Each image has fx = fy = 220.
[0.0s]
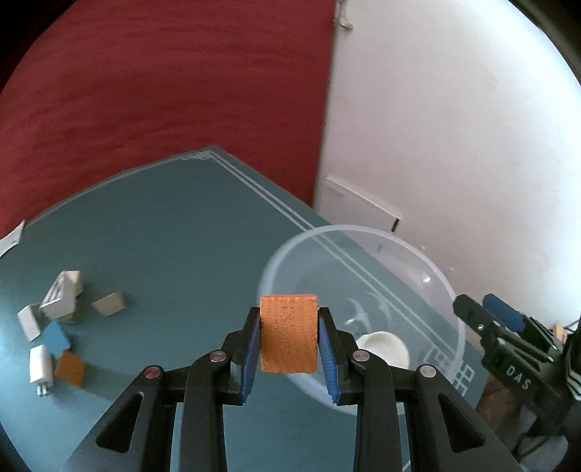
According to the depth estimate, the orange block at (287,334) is 4.3 in from the camera.
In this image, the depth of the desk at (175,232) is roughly 12.1 in.
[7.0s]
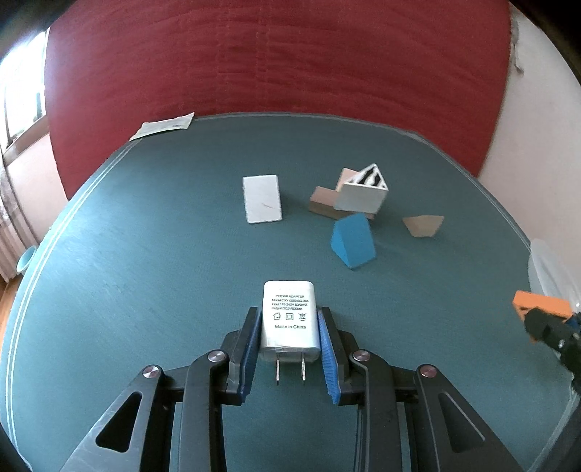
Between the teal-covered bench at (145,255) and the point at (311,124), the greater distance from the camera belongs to the point at (311,124).
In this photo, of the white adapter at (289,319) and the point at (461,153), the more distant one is the point at (461,153).
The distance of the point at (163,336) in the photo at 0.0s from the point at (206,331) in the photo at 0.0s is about 1.9 in.
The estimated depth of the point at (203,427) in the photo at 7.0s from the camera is 1.7 in.
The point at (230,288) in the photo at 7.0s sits 6.7 in from the camera.
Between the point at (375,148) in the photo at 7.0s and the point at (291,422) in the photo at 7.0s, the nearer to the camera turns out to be the point at (291,422) in the photo at 7.0s.
